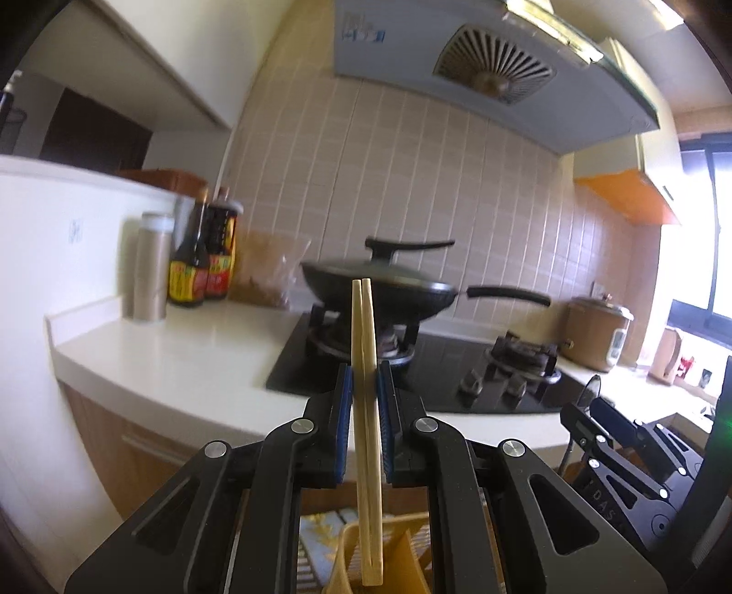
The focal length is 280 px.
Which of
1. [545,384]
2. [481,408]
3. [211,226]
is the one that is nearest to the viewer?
[481,408]

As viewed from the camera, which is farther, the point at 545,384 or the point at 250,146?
the point at 250,146

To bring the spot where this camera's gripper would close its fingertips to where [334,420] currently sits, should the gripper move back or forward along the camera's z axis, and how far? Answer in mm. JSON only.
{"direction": "back", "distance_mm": 45}

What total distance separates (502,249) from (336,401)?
36.14 inches

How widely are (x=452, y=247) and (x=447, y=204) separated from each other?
0.138m

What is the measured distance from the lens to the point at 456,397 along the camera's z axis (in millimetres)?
413

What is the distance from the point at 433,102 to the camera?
0.735m

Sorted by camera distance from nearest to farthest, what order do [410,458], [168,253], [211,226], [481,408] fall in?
1. [410,458]
2. [481,408]
3. [168,253]
4. [211,226]

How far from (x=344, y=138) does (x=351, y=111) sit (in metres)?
0.100

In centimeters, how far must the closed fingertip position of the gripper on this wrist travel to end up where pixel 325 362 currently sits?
33.2

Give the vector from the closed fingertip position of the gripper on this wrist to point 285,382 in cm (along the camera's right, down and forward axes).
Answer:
(-10.8, 7.1, 22.6)

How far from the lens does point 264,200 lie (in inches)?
29.84

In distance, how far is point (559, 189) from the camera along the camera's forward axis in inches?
32.63

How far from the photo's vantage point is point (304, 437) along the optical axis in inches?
2.93

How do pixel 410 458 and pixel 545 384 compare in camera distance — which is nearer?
pixel 410 458

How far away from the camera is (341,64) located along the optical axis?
2.055 feet

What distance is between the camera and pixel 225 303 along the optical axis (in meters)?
0.663

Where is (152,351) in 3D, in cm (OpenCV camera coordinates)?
(-31.9, 7.1, 32.7)

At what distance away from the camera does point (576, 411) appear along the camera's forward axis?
0.147 m

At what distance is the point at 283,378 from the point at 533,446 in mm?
358

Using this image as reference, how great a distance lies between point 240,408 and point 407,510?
24.0 centimetres

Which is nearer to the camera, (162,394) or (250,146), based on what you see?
(162,394)

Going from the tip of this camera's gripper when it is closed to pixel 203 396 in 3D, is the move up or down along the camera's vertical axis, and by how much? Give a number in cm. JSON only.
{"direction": "down", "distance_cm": 7.3}

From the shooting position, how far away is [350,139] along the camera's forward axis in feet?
2.442

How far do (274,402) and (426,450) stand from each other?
0.914 feet

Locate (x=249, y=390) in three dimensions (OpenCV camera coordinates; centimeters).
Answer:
(-14.6, 10.9, 32.1)

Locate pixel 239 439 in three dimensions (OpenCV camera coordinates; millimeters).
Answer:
(-131, 141, 246)
